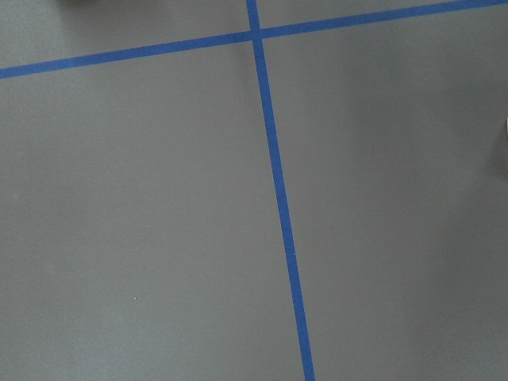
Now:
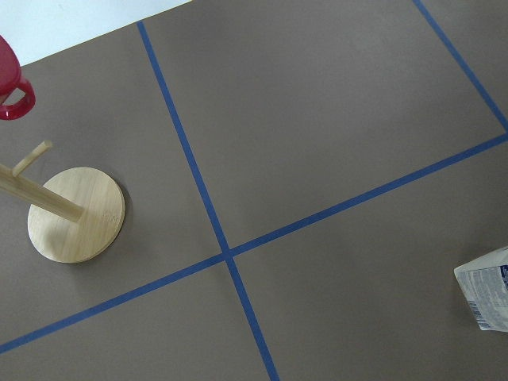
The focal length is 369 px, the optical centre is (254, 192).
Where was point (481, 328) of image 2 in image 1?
out of view
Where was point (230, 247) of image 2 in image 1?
[262, 26]
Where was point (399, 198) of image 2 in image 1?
[476, 20]
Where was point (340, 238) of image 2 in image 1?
[394, 49]
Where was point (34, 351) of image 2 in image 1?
[6, 90]
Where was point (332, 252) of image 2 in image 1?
[379, 62]
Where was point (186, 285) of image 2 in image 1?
[199, 58]
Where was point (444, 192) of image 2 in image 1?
out of view
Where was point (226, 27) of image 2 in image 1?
out of view
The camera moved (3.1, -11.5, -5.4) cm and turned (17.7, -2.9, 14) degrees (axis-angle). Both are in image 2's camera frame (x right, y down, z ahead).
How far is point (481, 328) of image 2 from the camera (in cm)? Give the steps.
In image 1: out of view, so can't triangulate
Depth by eye ~ 40.9 cm
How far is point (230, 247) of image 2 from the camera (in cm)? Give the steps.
In image 1: (262, 26)
Lens distortion: small
Corrected for the turn = (262, 26) rotated by (-17.7, 2.9, -14) degrees = (255, 149)
Shift in y = 149 - 247 = -98 px
Pixels from centre = 149 - 192 = -43 px
Depth = (focal length * move down - pixels from centre * move ahead) / shift = (369 * (-11.5) - (-43) * (-5.4)) / (-98) = (-4243.5 - 232.2) / (-98) = -4475.7 / (-98) = 45.7 cm
